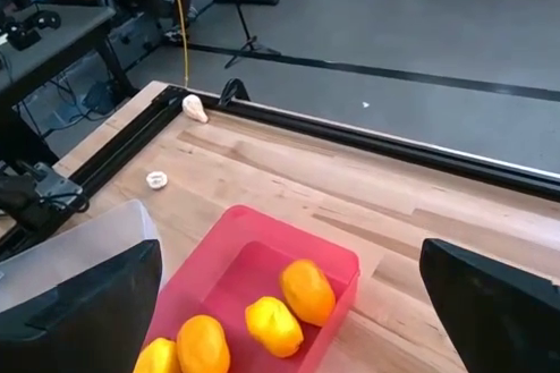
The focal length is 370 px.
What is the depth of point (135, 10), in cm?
326.2
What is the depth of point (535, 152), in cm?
154.8
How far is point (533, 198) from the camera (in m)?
0.436
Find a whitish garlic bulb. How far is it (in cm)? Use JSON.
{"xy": [193, 108], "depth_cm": 73.1}
